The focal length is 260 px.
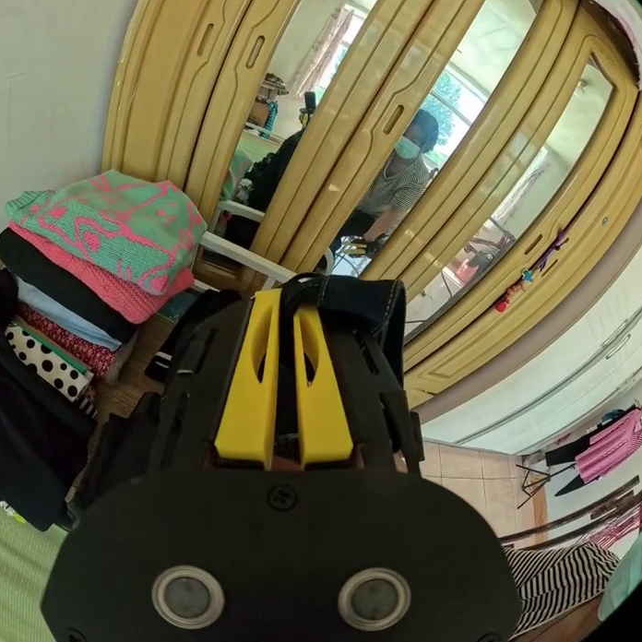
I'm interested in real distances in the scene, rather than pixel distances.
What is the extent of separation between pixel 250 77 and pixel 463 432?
8.622ft

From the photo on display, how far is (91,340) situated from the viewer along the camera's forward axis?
54.9cm

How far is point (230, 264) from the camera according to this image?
3.657 feet

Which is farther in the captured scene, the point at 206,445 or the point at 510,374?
the point at 510,374

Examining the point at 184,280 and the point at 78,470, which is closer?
the point at 78,470

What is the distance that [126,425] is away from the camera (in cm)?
35.4

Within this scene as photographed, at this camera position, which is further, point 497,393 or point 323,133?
point 497,393

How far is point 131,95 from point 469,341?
1.922m

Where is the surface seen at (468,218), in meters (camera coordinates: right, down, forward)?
(0.610, -0.400, 0.923)

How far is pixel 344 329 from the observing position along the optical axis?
103 mm

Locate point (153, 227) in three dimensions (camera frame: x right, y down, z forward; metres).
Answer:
(-0.379, -0.213, 0.488)

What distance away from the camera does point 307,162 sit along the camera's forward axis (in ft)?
2.601

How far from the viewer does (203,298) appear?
3.069ft

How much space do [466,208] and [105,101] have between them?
1.490 meters

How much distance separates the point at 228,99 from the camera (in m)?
0.565

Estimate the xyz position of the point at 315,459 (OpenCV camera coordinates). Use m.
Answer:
(0.000, 0.037, 0.065)

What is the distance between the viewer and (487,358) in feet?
4.766

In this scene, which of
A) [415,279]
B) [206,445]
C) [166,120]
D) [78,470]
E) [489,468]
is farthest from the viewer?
[489,468]

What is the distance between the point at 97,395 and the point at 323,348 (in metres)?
0.805

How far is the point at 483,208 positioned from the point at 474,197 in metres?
0.065

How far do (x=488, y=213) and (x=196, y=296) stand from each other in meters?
1.238

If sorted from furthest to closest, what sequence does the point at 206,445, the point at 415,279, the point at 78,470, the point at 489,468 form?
1. the point at 489,468
2. the point at 415,279
3. the point at 78,470
4. the point at 206,445

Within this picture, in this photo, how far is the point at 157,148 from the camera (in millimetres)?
666
